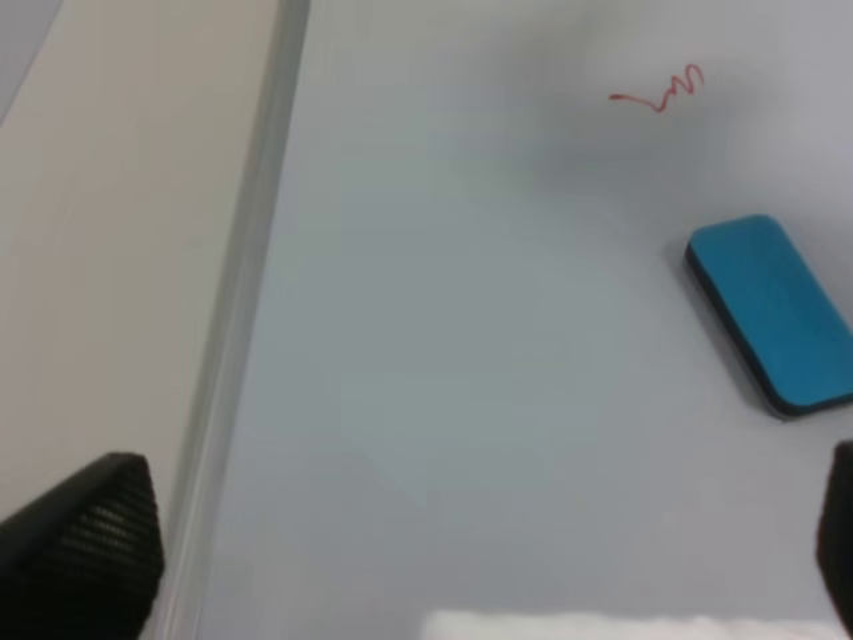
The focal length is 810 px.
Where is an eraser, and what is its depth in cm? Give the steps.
Position in the image: (775, 310)
Opposite edges: (732, 340), (822, 288)
Size in pixels = sqrt((822 - 732)**2 + (340 - 288)**2) = 104 px
Actual size ~ 5.1 cm
Depth = focal length * actual size / size in pixels = 810 * 5.1 / 104 = 39.7 cm
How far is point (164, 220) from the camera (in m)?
0.452
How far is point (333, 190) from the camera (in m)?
0.463
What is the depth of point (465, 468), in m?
0.363
